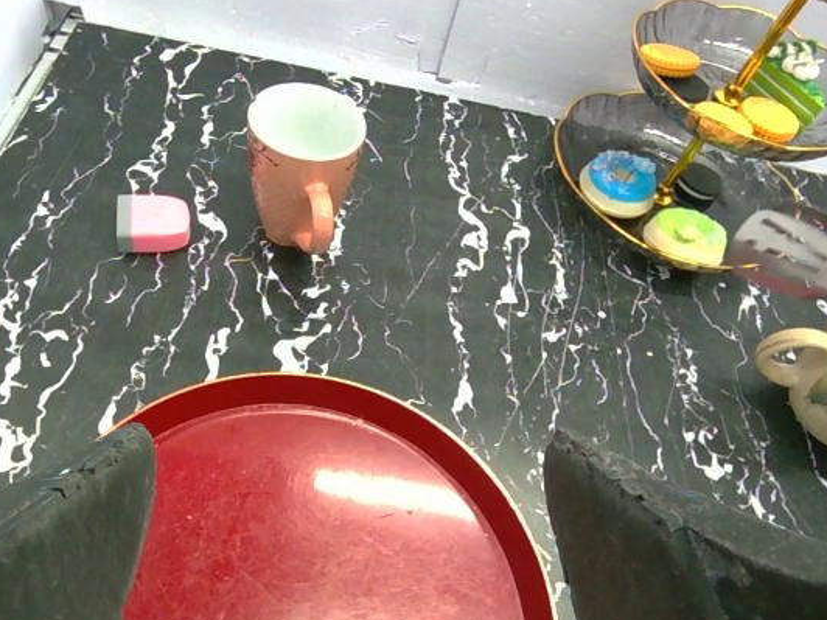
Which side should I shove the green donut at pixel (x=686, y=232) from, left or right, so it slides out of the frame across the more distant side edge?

right

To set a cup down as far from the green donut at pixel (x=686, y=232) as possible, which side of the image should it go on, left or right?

left

